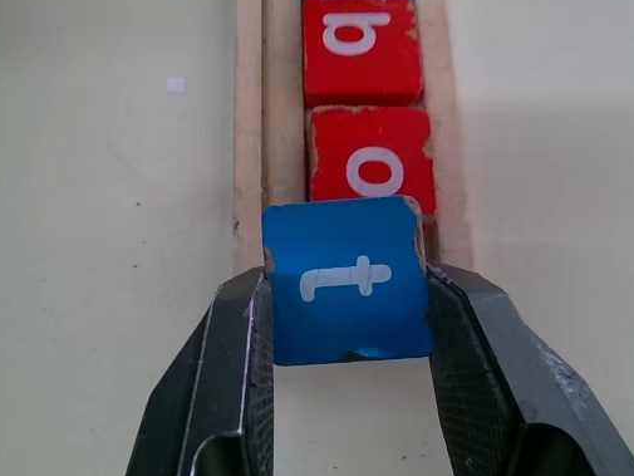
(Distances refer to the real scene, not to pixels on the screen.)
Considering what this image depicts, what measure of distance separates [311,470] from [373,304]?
0.131 feet

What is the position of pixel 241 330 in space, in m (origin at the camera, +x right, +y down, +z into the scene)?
(-0.011, 0.014, 0.072)

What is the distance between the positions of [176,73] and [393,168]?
6.7 centimetres

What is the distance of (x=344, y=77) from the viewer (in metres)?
0.130

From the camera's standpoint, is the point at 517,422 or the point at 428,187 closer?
the point at 517,422

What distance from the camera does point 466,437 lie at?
0.239 ft

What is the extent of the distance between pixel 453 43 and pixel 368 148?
4.4 cm

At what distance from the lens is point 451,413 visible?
3.18 inches

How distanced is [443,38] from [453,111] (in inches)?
0.86

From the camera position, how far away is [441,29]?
0.452ft

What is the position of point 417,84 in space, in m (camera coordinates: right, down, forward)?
(0.026, -0.040, 0.130)

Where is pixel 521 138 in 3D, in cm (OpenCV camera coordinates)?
(5.5, -2.7, 13.5)

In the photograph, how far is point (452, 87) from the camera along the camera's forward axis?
134mm

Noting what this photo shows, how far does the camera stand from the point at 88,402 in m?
0.115

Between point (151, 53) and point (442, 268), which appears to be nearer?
point (442, 268)

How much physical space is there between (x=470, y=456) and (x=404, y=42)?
0.343 feet

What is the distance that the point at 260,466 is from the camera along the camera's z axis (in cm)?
6.4

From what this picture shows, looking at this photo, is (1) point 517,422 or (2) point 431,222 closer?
(1) point 517,422

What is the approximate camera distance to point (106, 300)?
0.122 m

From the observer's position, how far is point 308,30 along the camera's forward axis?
133mm

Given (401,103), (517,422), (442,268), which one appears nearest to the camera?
(517,422)

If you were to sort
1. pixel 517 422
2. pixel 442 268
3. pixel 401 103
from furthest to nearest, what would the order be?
pixel 401 103
pixel 442 268
pixel 517 422

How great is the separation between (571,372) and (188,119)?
4.30 inches
